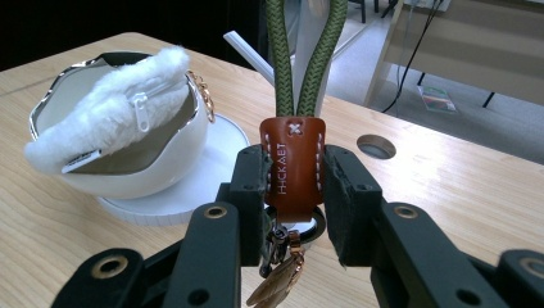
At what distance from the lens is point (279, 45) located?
98 millimetres

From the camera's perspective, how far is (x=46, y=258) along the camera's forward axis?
8.80 inches

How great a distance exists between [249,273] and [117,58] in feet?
0.70

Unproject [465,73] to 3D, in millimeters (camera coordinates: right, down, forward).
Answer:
(863, -356, 1232)

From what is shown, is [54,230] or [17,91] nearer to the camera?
[54,230]

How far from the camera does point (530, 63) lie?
3.658ft

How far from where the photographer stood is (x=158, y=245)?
23.8 centimetres

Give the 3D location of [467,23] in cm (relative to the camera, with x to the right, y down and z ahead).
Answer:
(79.2, -52.5, 111.6)

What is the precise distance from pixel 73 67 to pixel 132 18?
1152 millimetres

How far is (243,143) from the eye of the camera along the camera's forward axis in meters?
0.33

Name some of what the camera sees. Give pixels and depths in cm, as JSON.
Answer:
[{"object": "fluffy white pouch", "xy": [109, 109], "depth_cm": 16.6}, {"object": "white bowl", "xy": [122, 173], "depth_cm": 20.2}]

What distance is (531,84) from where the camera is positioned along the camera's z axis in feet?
3.78

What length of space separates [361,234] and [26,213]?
1.004ft

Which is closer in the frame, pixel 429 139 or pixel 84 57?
pixel 429 139

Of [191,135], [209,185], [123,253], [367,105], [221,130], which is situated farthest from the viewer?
[367,105]

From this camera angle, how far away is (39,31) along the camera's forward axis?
871 millimetres

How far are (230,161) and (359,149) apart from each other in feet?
0.55

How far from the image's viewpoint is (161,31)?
1.29 meters
